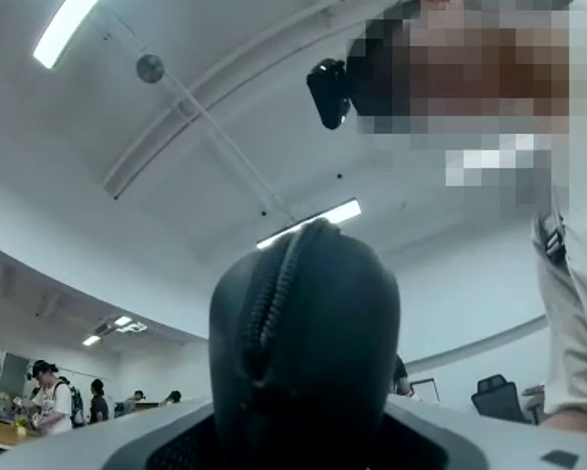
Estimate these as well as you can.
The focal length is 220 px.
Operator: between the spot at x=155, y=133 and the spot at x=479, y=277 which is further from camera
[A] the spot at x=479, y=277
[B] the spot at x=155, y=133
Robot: [A]
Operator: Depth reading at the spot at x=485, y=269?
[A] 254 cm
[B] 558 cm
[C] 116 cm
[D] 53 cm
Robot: [A]
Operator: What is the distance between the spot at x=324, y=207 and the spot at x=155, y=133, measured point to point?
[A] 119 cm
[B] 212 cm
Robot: [B]
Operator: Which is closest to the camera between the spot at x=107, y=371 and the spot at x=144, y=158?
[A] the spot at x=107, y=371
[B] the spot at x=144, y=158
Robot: [B]
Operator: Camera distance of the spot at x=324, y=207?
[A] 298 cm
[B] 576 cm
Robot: [A]
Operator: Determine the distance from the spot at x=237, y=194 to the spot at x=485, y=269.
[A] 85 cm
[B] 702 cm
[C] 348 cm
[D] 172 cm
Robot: [C]
